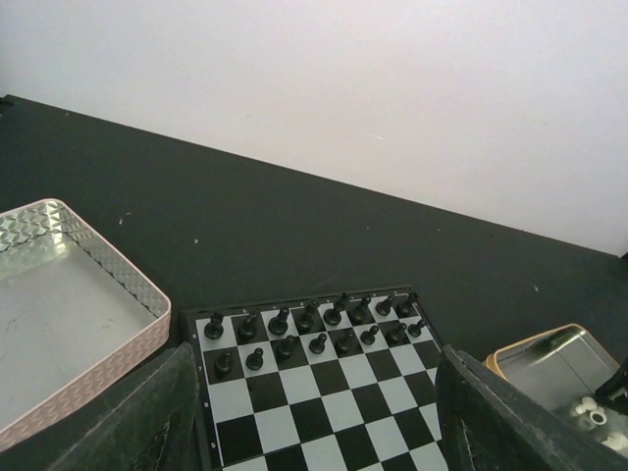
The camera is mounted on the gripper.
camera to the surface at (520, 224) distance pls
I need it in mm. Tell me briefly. 741mm or so.
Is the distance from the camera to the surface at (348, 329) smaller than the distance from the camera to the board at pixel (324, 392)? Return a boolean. false
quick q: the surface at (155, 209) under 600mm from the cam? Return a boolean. true
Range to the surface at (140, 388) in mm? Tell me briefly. Around 69mm.
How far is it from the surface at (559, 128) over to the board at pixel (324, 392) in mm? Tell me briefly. I get 550mm.
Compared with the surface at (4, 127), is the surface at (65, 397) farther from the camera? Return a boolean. false
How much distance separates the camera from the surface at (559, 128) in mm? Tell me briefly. Roughly 599mm.
